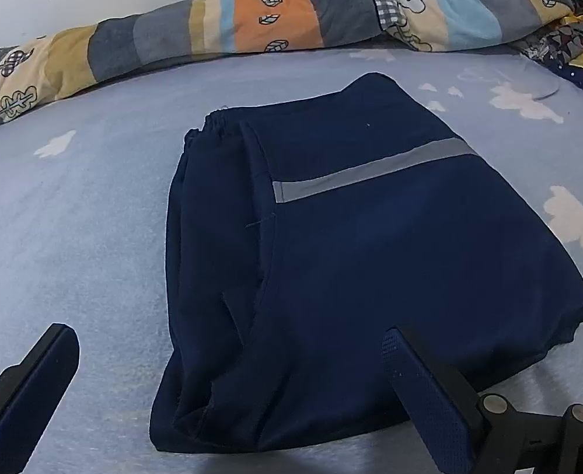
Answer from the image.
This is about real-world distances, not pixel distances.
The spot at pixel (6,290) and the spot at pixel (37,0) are 1.173 m apart.
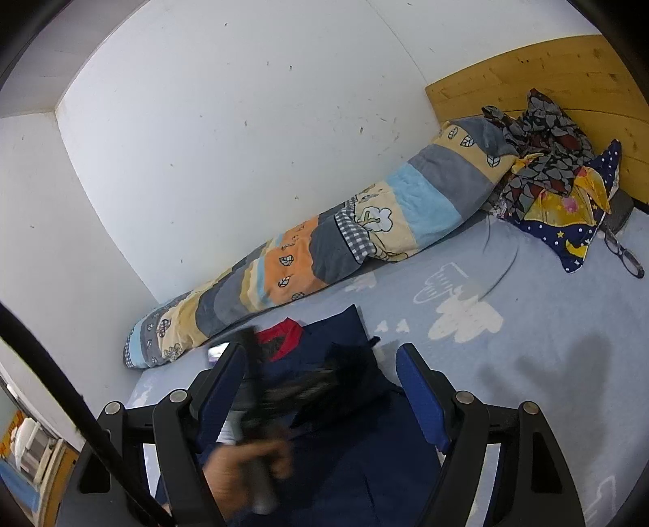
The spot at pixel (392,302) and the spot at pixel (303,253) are 0.313 m apart.
